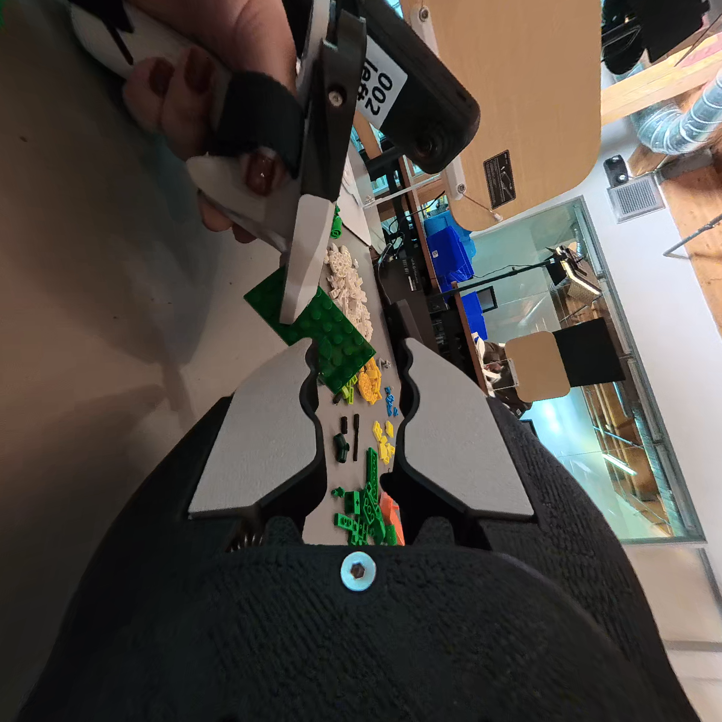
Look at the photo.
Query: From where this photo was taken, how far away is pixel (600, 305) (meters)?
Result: 3.43m.
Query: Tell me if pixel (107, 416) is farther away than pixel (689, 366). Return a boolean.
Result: False
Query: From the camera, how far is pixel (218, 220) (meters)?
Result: 0.14m.
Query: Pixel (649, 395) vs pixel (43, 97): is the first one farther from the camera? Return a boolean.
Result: True
